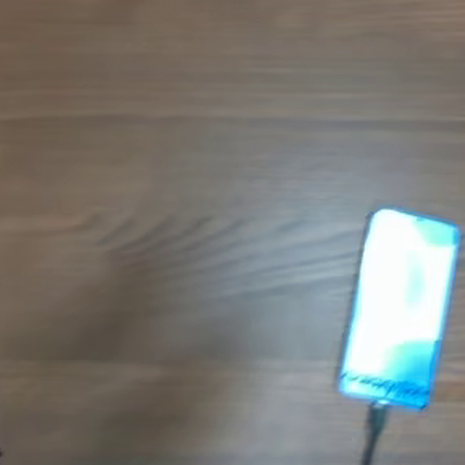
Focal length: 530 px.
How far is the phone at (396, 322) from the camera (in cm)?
44.1
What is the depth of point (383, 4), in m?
0.48
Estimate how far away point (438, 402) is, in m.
0.43
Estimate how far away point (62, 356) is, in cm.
42.3
